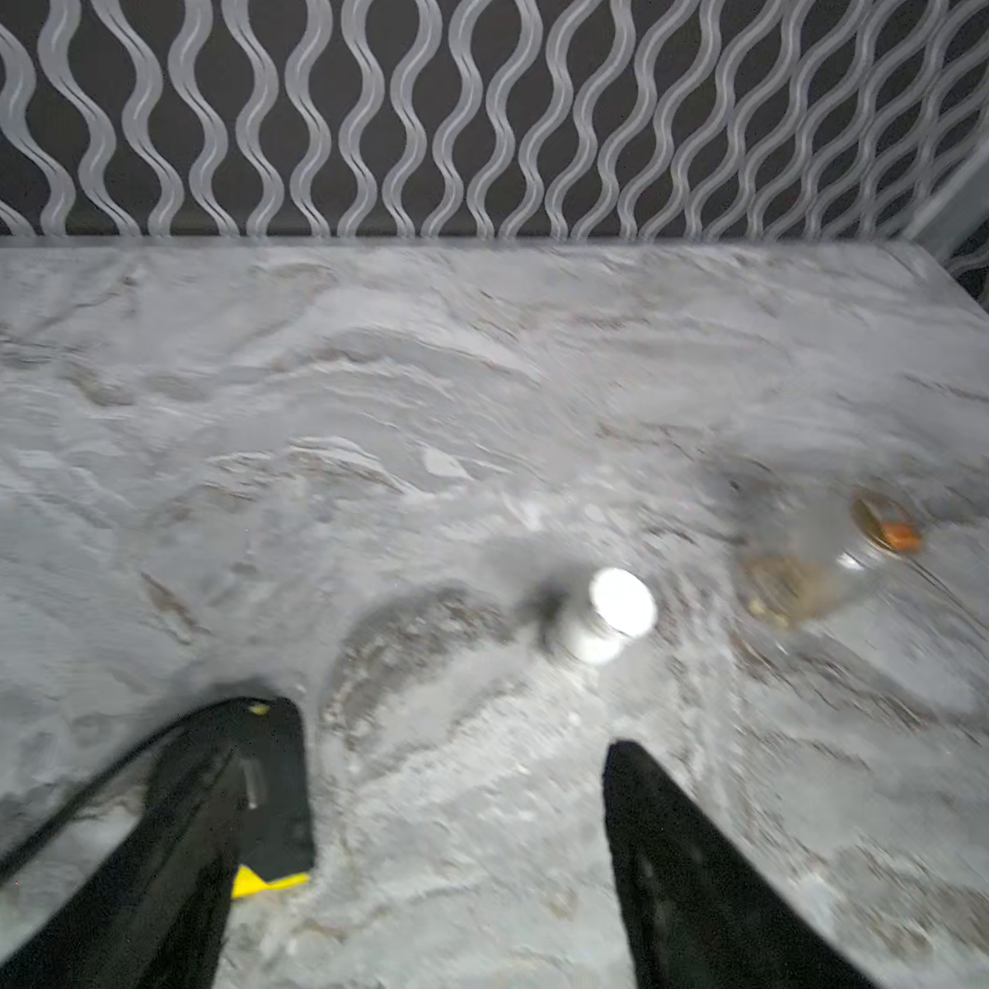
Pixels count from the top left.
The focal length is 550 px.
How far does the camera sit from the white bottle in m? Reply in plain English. Approximately 0.263 m.
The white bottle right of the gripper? yes
